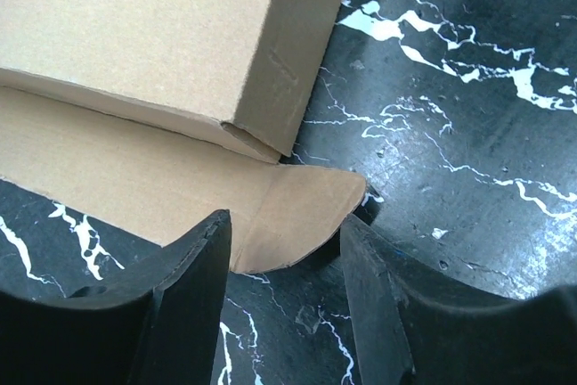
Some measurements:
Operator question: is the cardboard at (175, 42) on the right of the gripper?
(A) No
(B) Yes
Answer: A
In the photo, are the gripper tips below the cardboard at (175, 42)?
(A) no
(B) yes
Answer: B
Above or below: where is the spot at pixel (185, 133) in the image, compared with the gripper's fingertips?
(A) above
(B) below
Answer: A
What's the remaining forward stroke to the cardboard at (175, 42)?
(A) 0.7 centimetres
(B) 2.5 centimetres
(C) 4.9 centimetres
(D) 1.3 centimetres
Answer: C
